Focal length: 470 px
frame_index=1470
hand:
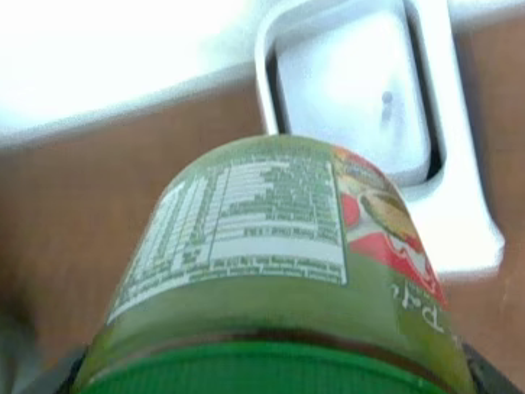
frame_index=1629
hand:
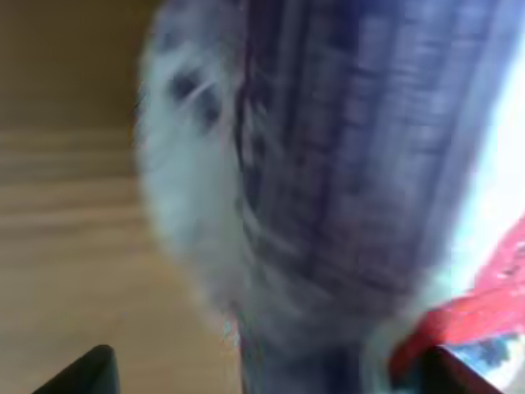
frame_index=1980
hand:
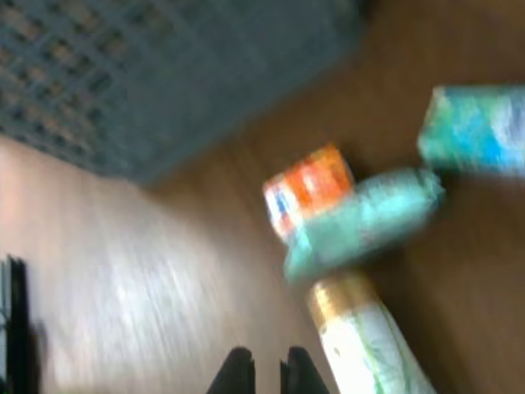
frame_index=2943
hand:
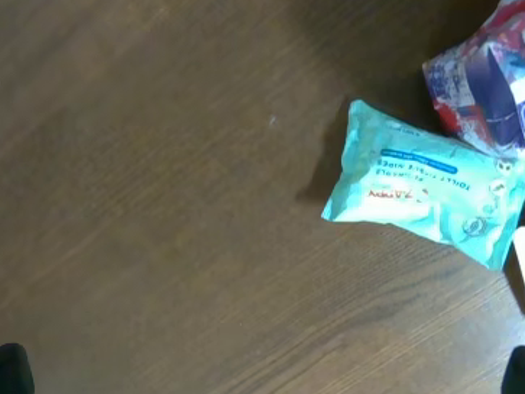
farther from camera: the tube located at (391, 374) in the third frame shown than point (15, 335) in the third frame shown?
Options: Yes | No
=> No
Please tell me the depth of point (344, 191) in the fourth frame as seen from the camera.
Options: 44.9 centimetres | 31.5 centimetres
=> 31.5 centimetres
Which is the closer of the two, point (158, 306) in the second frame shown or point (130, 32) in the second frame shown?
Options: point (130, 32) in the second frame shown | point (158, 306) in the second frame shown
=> point (130, 32) in the second frame shown
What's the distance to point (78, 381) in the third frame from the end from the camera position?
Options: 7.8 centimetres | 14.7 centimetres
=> 7.8 centimetres
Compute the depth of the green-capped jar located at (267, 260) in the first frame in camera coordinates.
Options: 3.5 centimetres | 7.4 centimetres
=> 7.4 centimetres
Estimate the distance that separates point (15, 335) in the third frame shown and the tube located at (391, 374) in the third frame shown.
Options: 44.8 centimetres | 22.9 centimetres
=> 44.8 centimetres
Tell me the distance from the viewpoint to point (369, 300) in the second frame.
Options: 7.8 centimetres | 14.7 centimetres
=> 7.8 centimetres
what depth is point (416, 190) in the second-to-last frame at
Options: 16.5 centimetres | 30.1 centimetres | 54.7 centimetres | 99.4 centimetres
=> 30.1 centimetres
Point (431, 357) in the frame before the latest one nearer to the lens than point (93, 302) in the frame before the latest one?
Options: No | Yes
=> Yes
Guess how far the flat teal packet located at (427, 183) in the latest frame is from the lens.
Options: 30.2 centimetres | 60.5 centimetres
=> 30.2 centimetres
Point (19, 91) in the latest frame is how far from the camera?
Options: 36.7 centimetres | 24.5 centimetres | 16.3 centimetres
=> 36.7 centimetres
